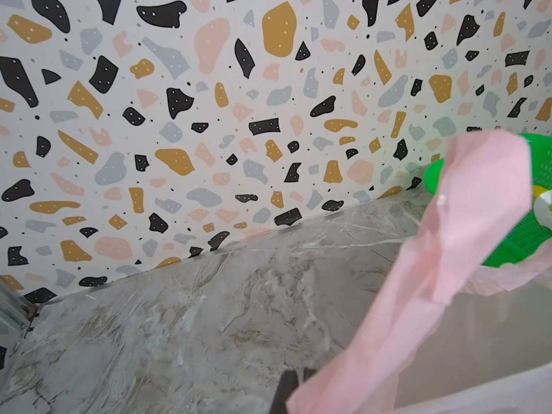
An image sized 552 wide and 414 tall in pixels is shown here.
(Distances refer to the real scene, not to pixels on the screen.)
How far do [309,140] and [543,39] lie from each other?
0.48 m

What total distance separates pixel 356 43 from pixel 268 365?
0.48 metres

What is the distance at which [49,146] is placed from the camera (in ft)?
1.58

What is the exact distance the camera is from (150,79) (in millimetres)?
462

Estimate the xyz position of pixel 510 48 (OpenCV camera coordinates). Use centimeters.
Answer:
(43.8, -27.6, 53.6)

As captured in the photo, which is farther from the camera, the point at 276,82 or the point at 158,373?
the point at 276,82

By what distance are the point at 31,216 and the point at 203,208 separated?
26.3 centimetres

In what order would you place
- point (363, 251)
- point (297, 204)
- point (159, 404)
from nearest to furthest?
point (159, 404) → point (363, 251) → point (297, 204)

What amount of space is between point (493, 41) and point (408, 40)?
6.75 inches

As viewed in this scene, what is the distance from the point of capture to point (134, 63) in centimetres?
44.8

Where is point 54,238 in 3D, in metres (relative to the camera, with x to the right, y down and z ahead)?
(-0.374, 0.051, 0.558)

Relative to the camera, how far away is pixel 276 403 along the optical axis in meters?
0.08

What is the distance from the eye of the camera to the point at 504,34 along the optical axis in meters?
0.52

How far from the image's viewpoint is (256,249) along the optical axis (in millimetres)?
595

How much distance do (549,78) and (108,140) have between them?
0.83 metres

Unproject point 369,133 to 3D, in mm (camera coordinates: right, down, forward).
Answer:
(182, -131, 578)

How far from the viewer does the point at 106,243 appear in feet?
1.92

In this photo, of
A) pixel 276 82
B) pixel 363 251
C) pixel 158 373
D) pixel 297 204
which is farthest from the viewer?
pixel 297 204

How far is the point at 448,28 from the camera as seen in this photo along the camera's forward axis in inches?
19.74

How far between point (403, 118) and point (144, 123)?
0.46 meters

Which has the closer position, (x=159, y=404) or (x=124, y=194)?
(x=159, y=404)

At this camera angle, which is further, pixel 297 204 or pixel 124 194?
pixel 297 204

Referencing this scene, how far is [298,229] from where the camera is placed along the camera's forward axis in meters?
0.61
